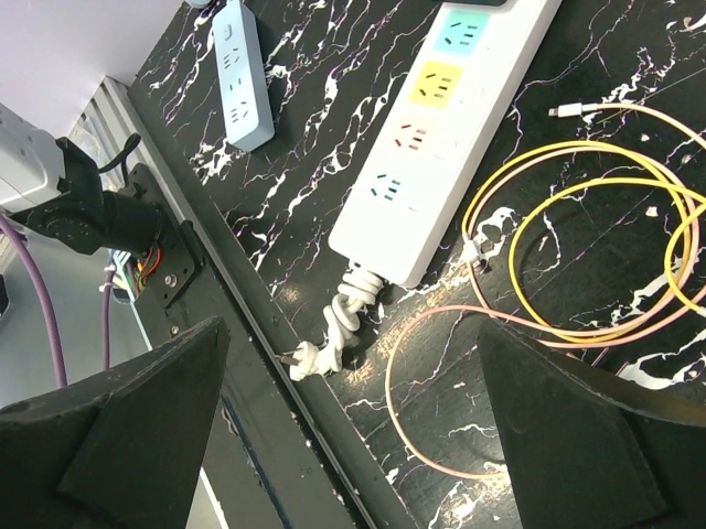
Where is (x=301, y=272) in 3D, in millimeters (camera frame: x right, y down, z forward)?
(-51, 3, 397)

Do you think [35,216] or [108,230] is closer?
[35,216]

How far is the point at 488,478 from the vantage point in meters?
0.29

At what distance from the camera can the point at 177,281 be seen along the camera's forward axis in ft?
1.55

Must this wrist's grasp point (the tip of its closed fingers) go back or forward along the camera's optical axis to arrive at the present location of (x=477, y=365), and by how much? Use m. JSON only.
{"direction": "forward", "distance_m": 0.154}

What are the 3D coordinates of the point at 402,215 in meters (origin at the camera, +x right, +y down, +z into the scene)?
(0.033, -0.040, 0.318)

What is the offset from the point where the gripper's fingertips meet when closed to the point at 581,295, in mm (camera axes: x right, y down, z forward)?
(146, -2, 126)

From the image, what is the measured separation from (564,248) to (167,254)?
40.7cm

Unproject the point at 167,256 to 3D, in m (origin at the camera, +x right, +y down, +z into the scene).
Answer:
(-0.216, -0.015, 0.488)

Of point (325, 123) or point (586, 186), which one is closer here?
point (586, 186)

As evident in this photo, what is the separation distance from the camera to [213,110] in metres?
0.50

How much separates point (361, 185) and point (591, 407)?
282 millimetres

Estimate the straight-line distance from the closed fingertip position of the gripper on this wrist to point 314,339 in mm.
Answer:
234

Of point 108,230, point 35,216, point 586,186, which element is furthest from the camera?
point 108,230

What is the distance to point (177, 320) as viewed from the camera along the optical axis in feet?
1.54

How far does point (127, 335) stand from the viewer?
515 mm

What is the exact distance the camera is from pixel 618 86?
0.932 ft

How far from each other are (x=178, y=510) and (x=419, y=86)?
1.022 feet

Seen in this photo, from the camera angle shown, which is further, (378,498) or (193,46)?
(193,46)

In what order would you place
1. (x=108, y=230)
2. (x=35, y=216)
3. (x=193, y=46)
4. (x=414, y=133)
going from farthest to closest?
(x=193, y=46), (x=108, y=230), (x=35, y=216), (x=414, y=133)

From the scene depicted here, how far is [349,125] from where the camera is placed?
1.297 feet

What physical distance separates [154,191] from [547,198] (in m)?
0.44

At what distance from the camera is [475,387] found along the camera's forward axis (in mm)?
301

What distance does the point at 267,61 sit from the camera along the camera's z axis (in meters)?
0.47

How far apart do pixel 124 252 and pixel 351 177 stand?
0.34 m

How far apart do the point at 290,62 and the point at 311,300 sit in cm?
25.4

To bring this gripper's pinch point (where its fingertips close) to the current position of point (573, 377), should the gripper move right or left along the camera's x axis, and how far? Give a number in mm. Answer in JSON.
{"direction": "right", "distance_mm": 47}
